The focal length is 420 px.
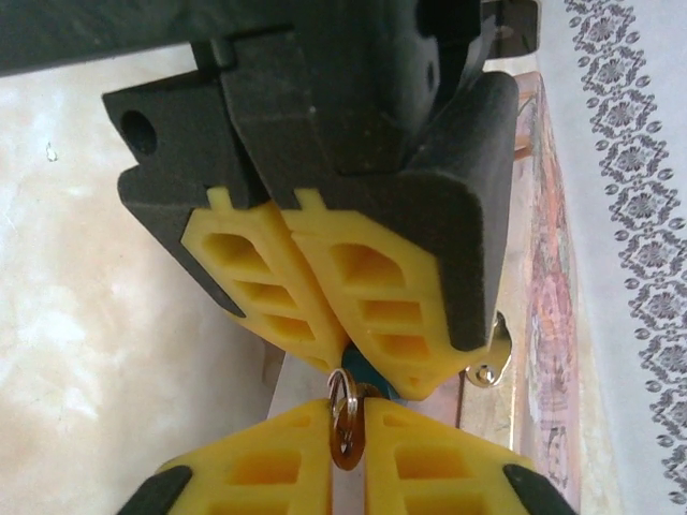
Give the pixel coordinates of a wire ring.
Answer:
(341,392)

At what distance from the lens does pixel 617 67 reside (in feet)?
1.73

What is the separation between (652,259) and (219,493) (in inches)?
22.68

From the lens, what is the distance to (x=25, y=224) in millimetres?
156

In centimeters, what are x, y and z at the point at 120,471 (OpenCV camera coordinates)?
(-8.6, 8.0, 16.0)

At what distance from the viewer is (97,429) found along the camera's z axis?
0.16 m

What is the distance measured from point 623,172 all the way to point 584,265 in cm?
12.3

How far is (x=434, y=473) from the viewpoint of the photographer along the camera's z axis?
2.86 inches

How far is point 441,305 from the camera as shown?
61mm

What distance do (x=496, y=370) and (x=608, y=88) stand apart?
0.57m

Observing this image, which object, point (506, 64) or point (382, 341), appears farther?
point (506, 64)

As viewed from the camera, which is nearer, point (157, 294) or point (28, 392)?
point (28, 392)

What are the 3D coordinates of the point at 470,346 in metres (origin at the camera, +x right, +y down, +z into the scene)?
(0.020, 0.013, 0.067)

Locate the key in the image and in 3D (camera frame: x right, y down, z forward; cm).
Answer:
[346,452], at (0.0, 3.8, 8.4)

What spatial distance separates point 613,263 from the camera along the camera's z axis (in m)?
0.52

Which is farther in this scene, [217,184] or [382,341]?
[382,341]

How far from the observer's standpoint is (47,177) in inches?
6.43

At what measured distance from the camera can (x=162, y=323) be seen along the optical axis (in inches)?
7.14

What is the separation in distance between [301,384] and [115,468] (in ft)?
0.25
